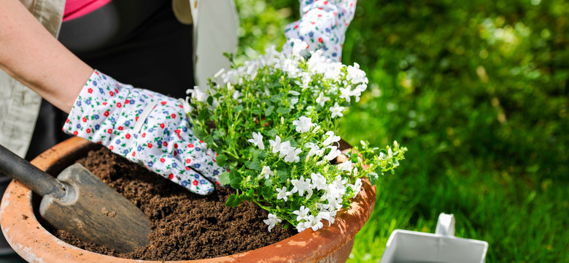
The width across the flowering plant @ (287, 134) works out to 23.4 cm.
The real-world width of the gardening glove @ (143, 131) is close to 9.2 cm.
